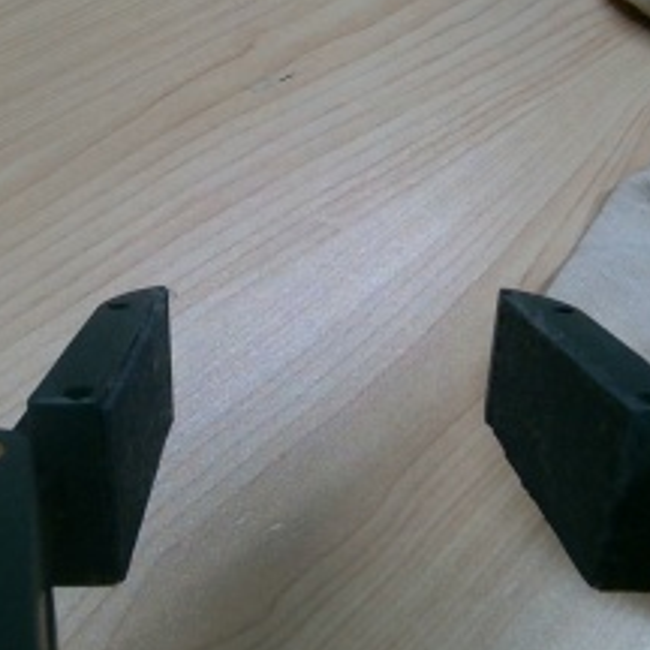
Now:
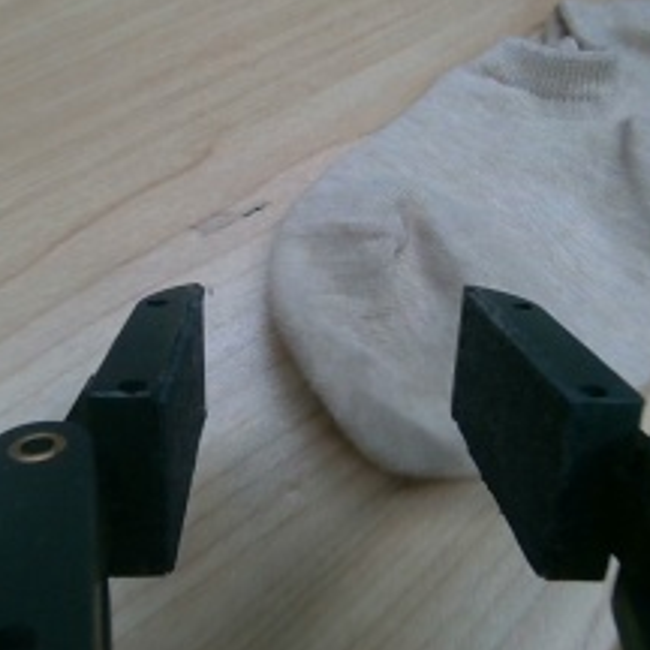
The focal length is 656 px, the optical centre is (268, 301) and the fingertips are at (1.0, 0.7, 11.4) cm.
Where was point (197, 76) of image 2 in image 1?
[238, 1]
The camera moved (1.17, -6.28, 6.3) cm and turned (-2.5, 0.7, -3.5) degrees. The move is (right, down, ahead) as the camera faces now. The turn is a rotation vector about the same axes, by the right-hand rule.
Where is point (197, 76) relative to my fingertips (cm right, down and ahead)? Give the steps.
Match in image 1: (238, 1)
Lens distortion: small
With the camera's turn undone = (238, 1) rotated by (2.5, -0.7, 3.5) degrees = (249, -36)
Disparity in y = -36 - 76 = -112 px
Pixels from centre = -36 - 301 = -337 px
Depth = (focal length · move down - pixels from centre · move ahead) / disparity = (656 · (-6.28) - (-337) · 6.3) / (-112) = (-4119.68 - (-2123.1)) / (-112) = -1996.58 / (-112) = 17.8 cm
Right of the camera = (x - centre x) · depth / focal length = (197 - 268) · 17.8 / 656 = -1.9 cm
Down from the camera = (y - centre y) · depth / focal length = (76 - 301) · 17.8 / 656 = -6.1 cm
From the fingertips = (right, down, depth) - fingertips = (-1.9, -6.1, 17.8) - (1.0, 0.7, 11.4) = (-2.9, -6.8, 6.4) cm
If I closed now, would that point be between the fingertips? no
